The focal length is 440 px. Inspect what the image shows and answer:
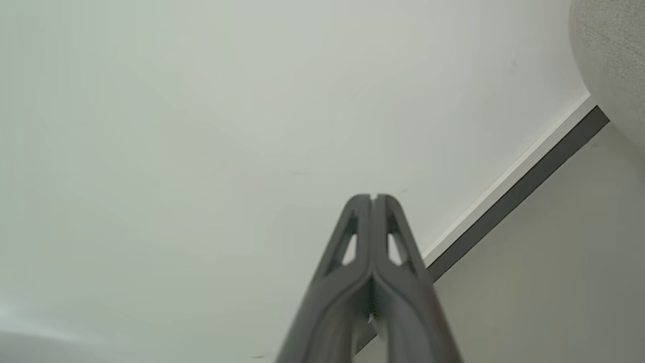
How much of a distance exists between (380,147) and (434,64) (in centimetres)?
16.1

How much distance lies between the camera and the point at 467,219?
77.7cm

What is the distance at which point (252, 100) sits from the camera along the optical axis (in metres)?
0.687

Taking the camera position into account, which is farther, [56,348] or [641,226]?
[56,348]

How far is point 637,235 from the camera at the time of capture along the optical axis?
0.544m

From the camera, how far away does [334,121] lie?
698 mm

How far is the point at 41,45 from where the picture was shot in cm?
66.0

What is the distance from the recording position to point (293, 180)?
29.98 inches

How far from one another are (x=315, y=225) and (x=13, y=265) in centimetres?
58.9

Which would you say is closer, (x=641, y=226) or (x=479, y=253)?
(x=641, y=226)

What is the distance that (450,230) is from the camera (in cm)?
79.9

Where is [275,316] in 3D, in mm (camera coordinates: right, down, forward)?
(-100, 285, 943)

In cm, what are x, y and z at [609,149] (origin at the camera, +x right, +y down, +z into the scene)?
(46.3, -5.2, 65.2)

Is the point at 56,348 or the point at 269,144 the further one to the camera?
the point at 56,348

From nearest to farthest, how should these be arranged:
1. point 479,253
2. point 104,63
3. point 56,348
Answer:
point 104,63 → point 479,253 → point 56,348

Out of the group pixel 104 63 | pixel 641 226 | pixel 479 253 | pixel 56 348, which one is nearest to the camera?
pixel 641 226

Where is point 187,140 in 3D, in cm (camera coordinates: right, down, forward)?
(-21.5, -6.6, 73.1)

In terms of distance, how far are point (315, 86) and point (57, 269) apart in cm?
63.5

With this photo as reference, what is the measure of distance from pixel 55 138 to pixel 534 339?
80.6cm

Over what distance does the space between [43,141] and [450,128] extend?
65.3cm

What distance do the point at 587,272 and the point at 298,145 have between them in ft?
1.579

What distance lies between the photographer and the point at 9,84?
69.4cm

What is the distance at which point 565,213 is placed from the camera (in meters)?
0.672
